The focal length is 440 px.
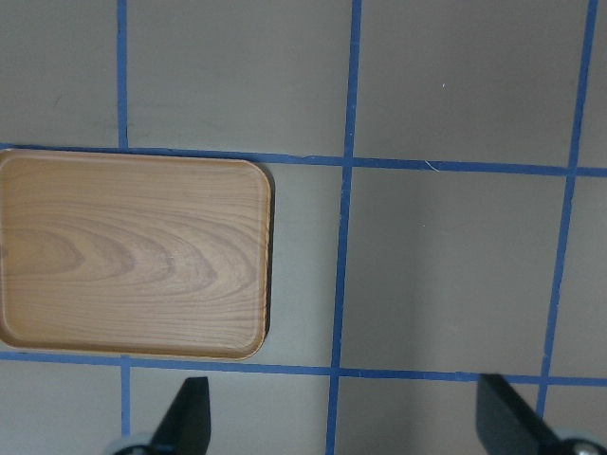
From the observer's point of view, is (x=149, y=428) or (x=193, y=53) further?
(x=149, y=428)

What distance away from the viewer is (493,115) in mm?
471

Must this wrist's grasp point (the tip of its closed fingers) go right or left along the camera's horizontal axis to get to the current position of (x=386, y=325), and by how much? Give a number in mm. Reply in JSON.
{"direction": "right", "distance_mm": 80}

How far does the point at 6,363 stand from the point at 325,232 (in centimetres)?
40.2

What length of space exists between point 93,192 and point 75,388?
0.760 feet

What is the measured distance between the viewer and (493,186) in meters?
0.481

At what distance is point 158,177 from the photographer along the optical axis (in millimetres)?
480

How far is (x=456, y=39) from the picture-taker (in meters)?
0.461

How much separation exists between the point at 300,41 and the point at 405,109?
5.21 inches

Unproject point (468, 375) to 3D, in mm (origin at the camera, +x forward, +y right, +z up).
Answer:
(511, 188, -170)

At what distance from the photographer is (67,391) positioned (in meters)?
0.515

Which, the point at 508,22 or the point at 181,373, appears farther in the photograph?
the point at 181,373

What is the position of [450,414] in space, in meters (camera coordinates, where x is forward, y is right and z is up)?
(0.517, 0.170, -0.218)

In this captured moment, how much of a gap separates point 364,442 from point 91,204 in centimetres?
41.7

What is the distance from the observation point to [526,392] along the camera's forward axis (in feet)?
1.682

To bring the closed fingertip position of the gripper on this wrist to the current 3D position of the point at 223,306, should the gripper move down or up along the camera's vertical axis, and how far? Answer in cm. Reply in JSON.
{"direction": "down", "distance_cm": 3.0}

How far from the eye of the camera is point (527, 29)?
45.9cm

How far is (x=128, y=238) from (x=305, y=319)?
219 millimetres

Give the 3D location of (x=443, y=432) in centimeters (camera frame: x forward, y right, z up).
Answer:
(52.0, 16.3, -24.1)

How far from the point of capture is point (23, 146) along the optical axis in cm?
47.7

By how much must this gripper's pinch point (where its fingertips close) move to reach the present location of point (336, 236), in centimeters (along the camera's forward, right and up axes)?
(32.9, 2.1, 4.9)

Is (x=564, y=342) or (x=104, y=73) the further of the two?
(x=564, y=342)

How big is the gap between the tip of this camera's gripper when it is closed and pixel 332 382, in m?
0.373

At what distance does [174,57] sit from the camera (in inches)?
18.29

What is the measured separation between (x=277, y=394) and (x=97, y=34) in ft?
1.455
